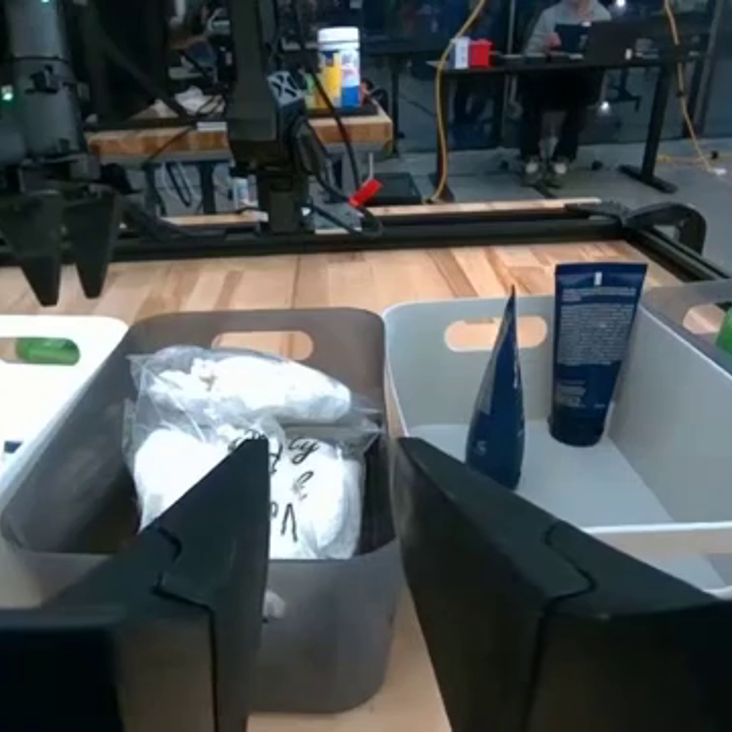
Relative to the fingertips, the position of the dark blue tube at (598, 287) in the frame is higher.
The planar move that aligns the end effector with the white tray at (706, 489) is 7.1 in right and 4.0 in down.
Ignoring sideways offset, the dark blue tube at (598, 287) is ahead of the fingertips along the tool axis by 9.2 in.
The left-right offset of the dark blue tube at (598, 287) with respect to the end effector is 6.0 in right.
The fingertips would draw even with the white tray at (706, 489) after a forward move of 6.3 in.
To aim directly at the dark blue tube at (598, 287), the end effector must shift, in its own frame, down.
